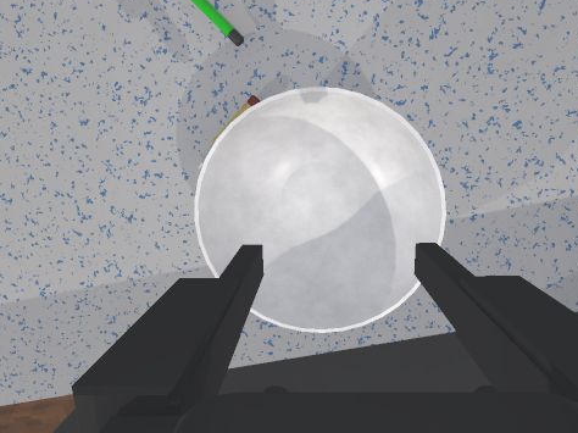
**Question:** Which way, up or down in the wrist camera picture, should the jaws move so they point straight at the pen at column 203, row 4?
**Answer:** up

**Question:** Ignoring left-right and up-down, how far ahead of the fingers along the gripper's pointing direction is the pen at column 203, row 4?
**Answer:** 155 millimeters

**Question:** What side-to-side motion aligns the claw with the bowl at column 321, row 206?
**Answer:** 6 millimeters to the left

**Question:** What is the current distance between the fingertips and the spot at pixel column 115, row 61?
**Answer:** 288 millimeters

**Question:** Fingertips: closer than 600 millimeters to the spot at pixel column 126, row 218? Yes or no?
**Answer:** yes

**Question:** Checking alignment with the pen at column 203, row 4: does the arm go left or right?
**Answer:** left

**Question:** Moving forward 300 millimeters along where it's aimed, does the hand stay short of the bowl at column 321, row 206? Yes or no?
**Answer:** no

